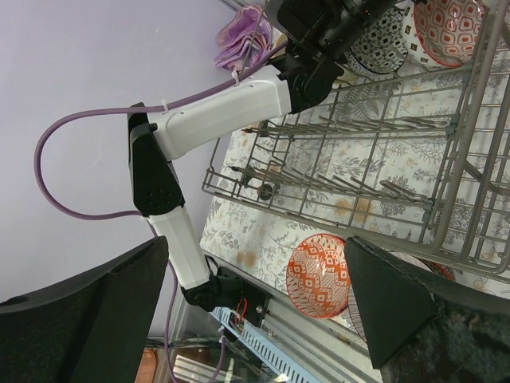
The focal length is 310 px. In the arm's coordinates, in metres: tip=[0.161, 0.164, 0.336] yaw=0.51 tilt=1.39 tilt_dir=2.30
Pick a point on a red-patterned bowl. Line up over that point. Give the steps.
Red-patterned bowl: pixel (317, 275)
Going straight down, the gripper lands at: (495, 288)
Error right in the picture ≈ -0.223 m
Error up in the picture ≈ 0.040 m
Picture right, in the arm's axes = (cos(yaw), sin(yaw)) = (cos(0.51), sin(0.51)) = (0.873, 0.488)
Picture up, in the arm's axes = (-sin(yaw), cos(yaw)) = (-0.488, 0.873)
Move = error right × picture right + error up × picture up = -0.223 × (0.873, 0.488) + 0.040 × (-0.488, 0.873) = (-0.214, -0.074) m
New position = tip + move = (0.161, 0.164) + (-0.214, -0.074) = (-0.053, 0.090) m
Distance to move = √((-0.214)² + (-0.074)²) = 0.226 m
Lined up before the move (within 0.02 m)? 0.226 ≥ 0.02, so no
